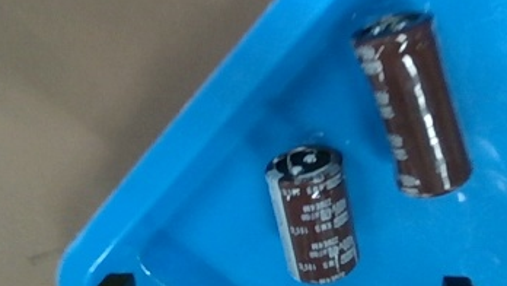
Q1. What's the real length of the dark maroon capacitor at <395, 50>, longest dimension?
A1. 2.5 in.

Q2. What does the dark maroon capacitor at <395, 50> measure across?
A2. 0.9 in.

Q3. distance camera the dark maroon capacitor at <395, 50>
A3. 7.0 in.

